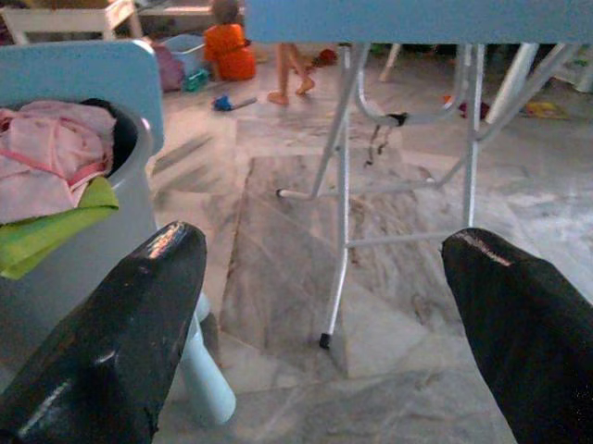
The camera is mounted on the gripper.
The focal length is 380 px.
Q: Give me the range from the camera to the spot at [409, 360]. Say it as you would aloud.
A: Eight hundred forty-three millimetres
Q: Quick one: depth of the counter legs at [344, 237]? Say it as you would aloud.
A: Nine hundred millimetres
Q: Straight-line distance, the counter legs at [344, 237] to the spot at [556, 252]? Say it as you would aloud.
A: Six hundred sixty-six millimetres
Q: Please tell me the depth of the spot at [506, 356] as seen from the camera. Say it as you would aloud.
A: Seventy-four millimetres
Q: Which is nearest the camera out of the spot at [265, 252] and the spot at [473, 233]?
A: The spot at [473, 233]
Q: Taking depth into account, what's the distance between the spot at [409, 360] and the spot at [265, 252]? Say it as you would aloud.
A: Four hundred sixty-seven millimetres
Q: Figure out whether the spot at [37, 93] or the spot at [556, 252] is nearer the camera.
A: The spot at [37, 93]
